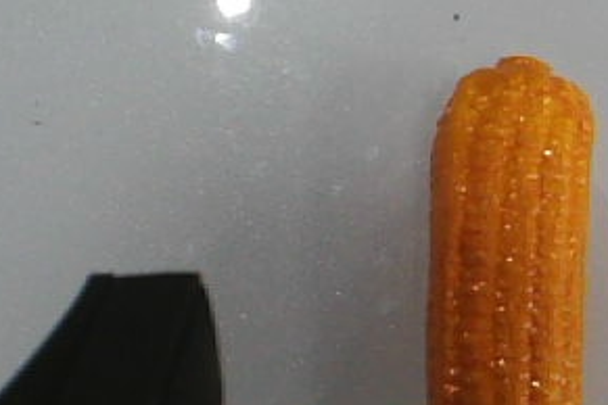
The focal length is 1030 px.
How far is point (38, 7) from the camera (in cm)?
35.2
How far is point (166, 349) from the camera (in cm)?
9.8
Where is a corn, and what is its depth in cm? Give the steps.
Pixel: (510, 168)
Edges: (428, 320), (581, 326)
Apparent size = sqrt((581 - 428)**2 + (326 - 320)**2) = 153 px
True size ~ 3.9 cm
Depth = focal length * true size / apparent size = 1030 * 3.9 / 153 = 26.3 cm
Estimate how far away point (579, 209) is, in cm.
27.5
